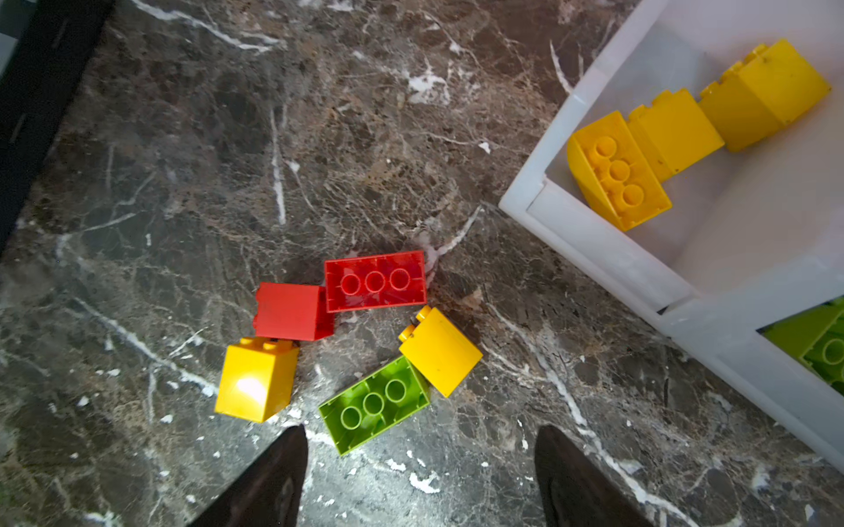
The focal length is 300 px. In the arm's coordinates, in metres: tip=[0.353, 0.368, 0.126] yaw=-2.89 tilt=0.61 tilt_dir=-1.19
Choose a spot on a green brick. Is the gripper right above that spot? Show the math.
Green brick: pixel (388, 396)
Where the gripper would land: (431, 384)
Gap right in the picture: about -0.027 m
Gap up in the picture: about -0.010 m
Picture right, in the arm's axes = (cos(yaw), sin(yaw)) = (cos(-2.89), sin(-2.89)) = (-0.969, -0.249)
Picture up, in the arm's axes = (-sin(yaw), cos(yaw)) = (0.249, -0.969)
Move = gap right * picture right + gap up * picture up = -0.027 * (-0.969, -0.249) + (-0.010) * (0.249, -0.969) = (0.024, 0.016) m
New position = tip + move = (0.353, 0.368) + (0.024, 0.016) = (0.377, 0.384) m
Length of the move = sqrt(0.024^2 + 0.016^2) = 0.029 m
Lined up (within 0.02 m)? 0.029 >= 0.02, so no
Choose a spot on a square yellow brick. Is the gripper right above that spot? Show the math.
Square yellow brick: pixel (259, 368)
Where the gripper would land: (431, 384)
Gap right in the picture: about -0.105 m
Gap up in the picture: about 0.006 m
Picture right, in the arm's axes = (cos(yaw), sin(yaw)) = (cos(-2.89), sin(-2.89)) = (-0.969, -0.249)
Picture up, in the arm's axes = (-sin(yaw), cos(yaw)) = (0.249, -0.969)
Move = gap right * picture right + gap up * picture up = -0.105 * (-0.969, -0.249) + 0.006 * (0.249, -0.969) = (0.103, 0.020) m
New position = tip + move = (0.353, 0.368) + (0.103, 0.020) = (0.456, 0.388) m
Length of the move = sqrt(0.103^2 + 0.020^2) = 0.105 m
Lined up (within 0.02 m)? 0.105 >= 0.02, so no
